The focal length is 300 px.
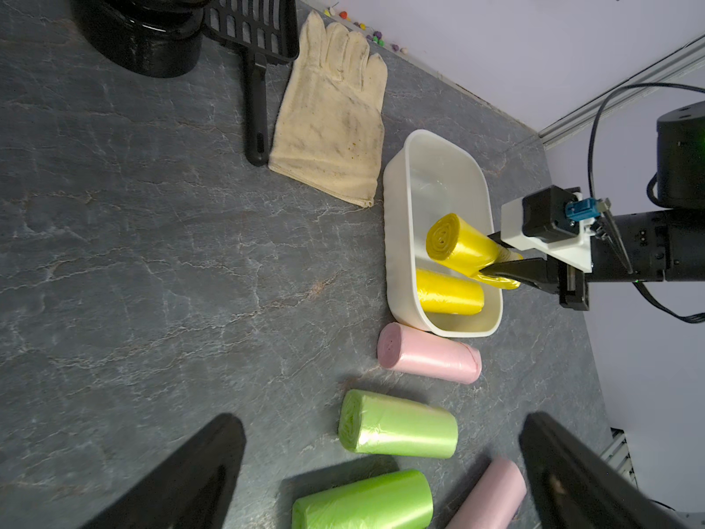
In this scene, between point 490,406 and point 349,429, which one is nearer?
point 349,429

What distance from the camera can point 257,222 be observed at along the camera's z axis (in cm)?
30.3

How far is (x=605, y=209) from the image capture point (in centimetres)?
21.1

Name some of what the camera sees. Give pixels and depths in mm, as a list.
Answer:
- plain white plastic storage box (396, 257): 339 mm

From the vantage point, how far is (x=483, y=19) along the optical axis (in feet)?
1.54

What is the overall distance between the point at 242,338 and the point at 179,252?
0.09 metres

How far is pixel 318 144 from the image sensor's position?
1.168 ft

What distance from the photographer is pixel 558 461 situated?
0.238ft

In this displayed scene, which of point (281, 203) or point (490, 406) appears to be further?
point (490, 406)

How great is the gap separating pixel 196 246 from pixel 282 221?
0.271 ft

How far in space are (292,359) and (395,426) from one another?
117 mm

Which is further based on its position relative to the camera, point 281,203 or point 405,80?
point 405,80

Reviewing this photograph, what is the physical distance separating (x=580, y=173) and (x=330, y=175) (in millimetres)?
703

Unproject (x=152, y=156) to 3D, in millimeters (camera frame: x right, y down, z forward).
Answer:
(-170, -87, 268)

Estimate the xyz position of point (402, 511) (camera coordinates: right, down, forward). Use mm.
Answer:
(47, 212, 272)

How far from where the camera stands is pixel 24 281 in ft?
0.70

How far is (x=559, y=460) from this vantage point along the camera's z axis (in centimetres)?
7.2

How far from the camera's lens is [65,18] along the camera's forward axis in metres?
0.26
